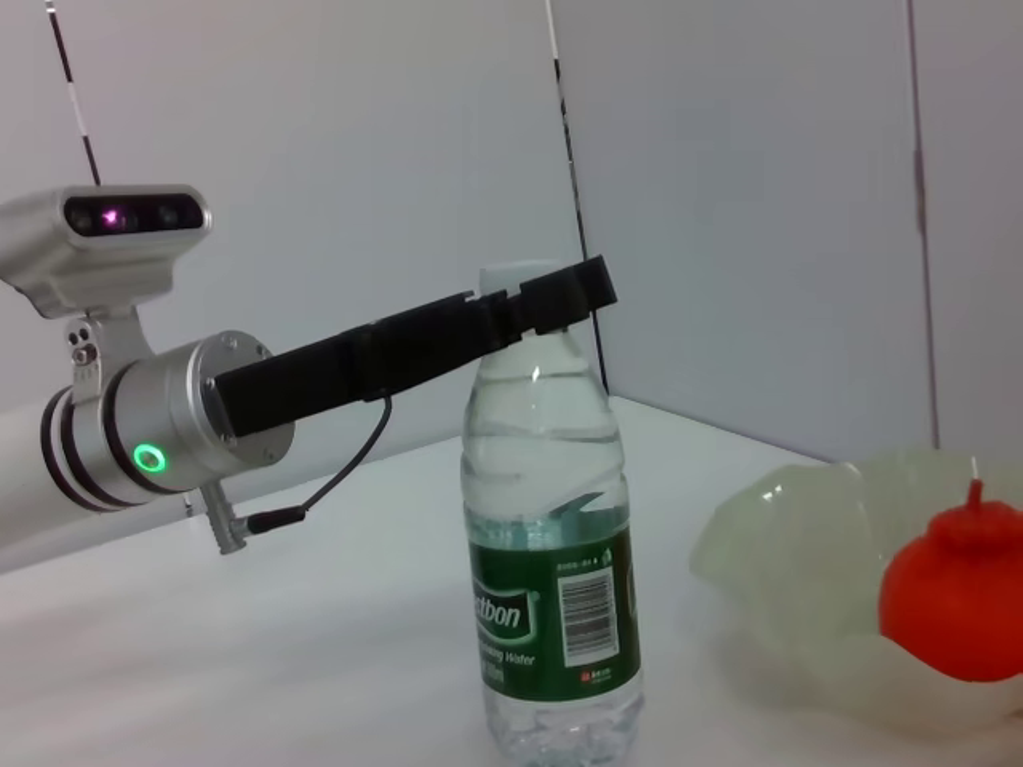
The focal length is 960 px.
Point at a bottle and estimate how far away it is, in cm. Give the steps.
Location: (545, 494)
Endpoints: (471, 559), (629, 543)
Size in the image = √((629 - 471)² + (559 - 543)²) = 159 px
Physical size ≈ 6.3 cm
Depth = focal length · physical size / size in the image = 960 · 6.3 / 159 = 38.0 cm
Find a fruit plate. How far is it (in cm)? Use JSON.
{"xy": [801, 547], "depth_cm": 51.3}
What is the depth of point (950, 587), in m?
0.410
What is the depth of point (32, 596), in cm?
70.1
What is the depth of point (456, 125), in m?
0.864
